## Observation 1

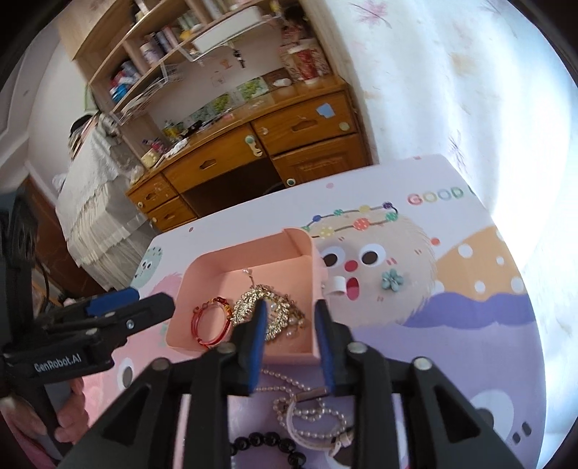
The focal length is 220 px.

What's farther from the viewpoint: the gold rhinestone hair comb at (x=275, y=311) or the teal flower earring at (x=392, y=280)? the gold rhinestone hair comb
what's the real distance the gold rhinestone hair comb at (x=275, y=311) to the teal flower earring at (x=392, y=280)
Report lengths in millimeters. ~121 mm
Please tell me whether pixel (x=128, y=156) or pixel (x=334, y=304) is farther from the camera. pixel (x=128, y=156)
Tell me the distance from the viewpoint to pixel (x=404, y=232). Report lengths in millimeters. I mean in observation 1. ~225 mm
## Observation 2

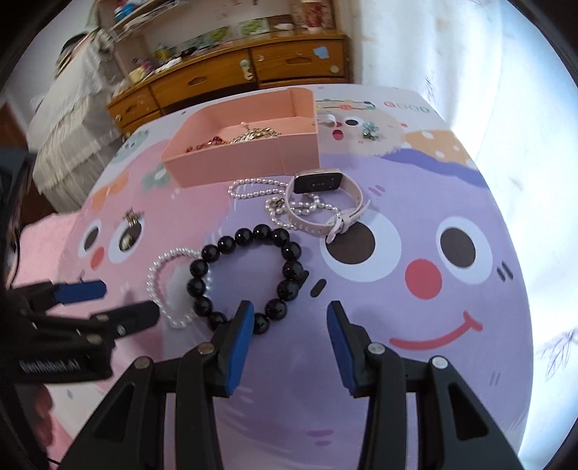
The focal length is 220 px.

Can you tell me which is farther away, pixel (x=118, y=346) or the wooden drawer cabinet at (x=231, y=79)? the wooden drawer cabinet at (x=231, y=79)
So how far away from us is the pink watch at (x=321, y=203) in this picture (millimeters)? ~189 mm
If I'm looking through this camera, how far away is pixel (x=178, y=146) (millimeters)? ~235 mm
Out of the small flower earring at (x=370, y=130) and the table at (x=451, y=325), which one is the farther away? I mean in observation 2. the small flower earring
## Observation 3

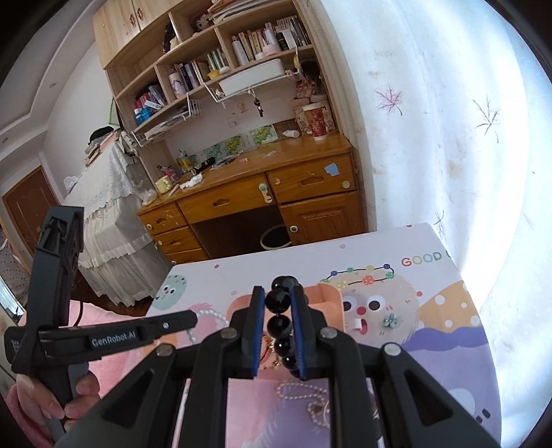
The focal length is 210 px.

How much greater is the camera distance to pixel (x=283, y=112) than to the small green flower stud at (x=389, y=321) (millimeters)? ~849 mm
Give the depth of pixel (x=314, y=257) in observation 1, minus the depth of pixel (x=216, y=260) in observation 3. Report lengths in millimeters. -324 mm
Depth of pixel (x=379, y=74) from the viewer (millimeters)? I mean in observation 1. ~255 mm
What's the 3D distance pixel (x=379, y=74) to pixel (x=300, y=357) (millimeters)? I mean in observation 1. ~405 mm
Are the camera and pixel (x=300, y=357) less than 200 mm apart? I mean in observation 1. yes
